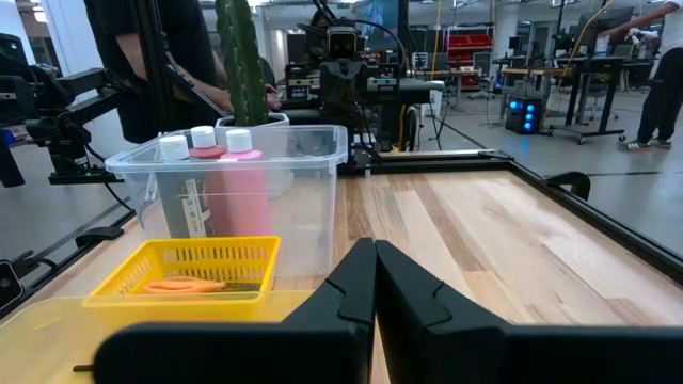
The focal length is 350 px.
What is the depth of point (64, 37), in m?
3.298
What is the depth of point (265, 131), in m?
0.525
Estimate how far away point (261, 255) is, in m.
0.385
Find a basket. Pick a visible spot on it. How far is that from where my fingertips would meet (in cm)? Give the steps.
Where the fingertips would meet: pixel (375, 253), depth: about 10.9 cm
Basket: pixel (233, 260), depth: about 38.7 cm
Ahead = object depth - fingertip depth = 38.7 - 10.9 = 27.8 cm
Right of the fingertips: about -13.2 cm
Down from the fingertips: about 5.6 cm
Distance = sqrt(ahead^2 + right^2 + down^2) = sqrt(27.8^2 + (-13.2)^2 + 5.6^2) = 31.3 cm
